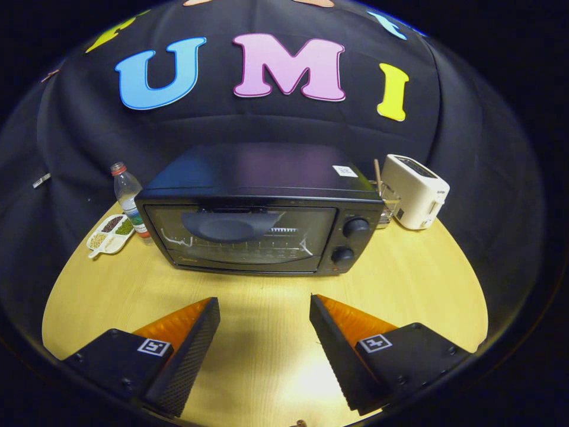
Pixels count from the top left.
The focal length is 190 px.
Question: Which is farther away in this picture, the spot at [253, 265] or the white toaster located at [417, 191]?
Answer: the white toaster located at [417, 191]

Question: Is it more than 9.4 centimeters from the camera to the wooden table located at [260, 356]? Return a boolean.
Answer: true

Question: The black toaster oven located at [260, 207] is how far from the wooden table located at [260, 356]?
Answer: about 23.3 centimeters

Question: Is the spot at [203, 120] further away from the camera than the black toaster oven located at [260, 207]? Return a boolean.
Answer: true

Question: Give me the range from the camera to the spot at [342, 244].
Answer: about 24.4 centimeters

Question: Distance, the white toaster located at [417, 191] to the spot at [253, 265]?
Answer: about 40.0 centimeters

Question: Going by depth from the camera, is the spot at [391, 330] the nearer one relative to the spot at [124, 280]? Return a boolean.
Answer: true

